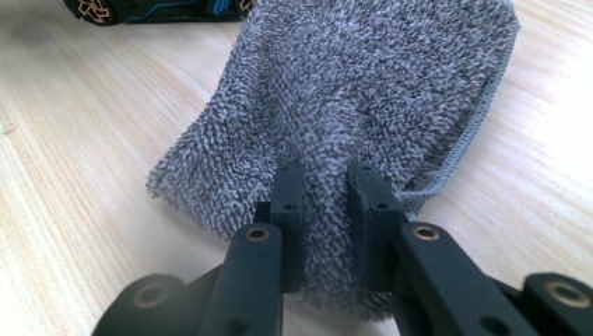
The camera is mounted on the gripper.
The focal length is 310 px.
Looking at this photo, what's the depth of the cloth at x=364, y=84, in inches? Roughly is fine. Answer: 4 inches
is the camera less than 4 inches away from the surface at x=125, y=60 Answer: No
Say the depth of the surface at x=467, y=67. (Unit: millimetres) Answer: 107 millimetres
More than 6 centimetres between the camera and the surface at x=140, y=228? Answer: Yes
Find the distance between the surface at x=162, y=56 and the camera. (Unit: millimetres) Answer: 163 millimetres
